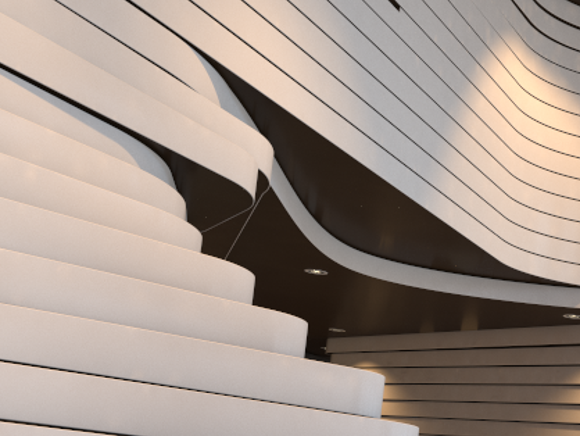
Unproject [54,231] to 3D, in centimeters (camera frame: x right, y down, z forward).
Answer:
(-78, 5, 423)

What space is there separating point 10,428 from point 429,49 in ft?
17.0

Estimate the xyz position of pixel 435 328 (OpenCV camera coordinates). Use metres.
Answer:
(1.50, 1.13, 12.63)

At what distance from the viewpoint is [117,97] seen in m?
5.15

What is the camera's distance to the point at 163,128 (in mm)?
5403

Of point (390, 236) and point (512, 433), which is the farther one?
point (512, 433)

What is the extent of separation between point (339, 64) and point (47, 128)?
257 cm

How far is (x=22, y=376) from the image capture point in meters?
3.80

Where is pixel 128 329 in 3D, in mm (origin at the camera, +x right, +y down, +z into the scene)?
(-522, 366, 4048)

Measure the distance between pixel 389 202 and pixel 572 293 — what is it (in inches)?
109

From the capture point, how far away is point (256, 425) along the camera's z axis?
415 centimetres

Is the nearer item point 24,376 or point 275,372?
point 24,376

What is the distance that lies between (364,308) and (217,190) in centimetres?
596

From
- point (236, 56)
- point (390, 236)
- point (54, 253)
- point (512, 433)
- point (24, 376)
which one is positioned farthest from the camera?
point (512, 433)

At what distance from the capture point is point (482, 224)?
927cm

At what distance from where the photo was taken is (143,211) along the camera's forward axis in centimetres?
479

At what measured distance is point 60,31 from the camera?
4.96 meters

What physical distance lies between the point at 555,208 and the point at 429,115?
7.91ft

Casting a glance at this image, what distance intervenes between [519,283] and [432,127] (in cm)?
255

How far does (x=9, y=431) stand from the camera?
11.9ft

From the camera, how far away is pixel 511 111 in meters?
9.75

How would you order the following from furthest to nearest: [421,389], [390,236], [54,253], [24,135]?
1. [421,389]
2. [390,236]
3. [24,135]
4. [54,253]

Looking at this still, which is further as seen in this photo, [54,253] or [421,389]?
[421,389]
